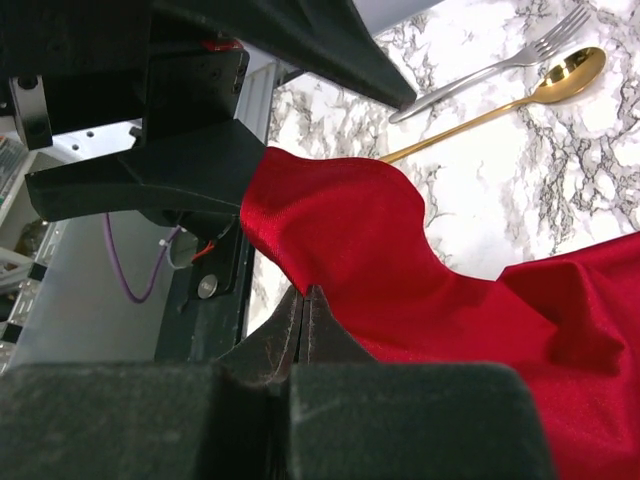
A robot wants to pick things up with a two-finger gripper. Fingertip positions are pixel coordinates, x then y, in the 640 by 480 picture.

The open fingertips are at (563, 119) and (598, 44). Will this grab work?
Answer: Yes

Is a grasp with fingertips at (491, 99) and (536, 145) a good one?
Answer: No

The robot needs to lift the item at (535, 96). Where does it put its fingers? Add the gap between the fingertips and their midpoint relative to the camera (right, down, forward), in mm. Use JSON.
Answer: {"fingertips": [[545, 60], [603, 108]], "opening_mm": 79, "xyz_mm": [212, -136, 330]}

